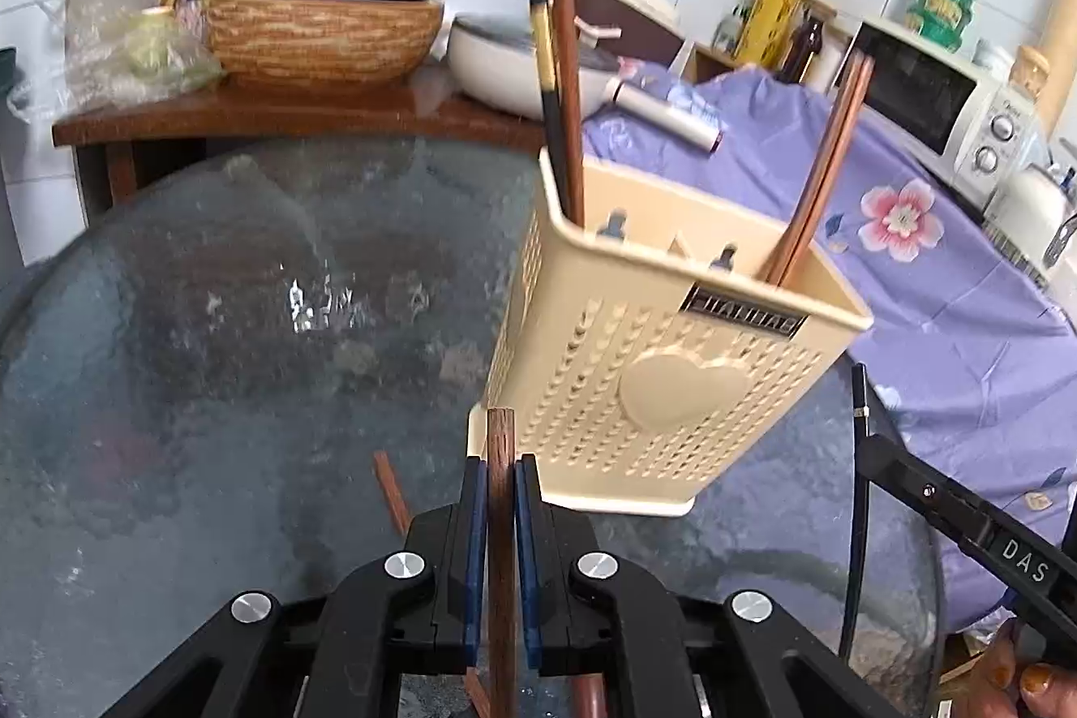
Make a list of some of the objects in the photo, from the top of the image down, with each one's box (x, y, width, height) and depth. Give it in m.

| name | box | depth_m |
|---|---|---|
| white frying pan | [447, 15, 274, 138] | 0.634 |
| beige plastic basket | [468, 153, 405, 363] | 0.174 |

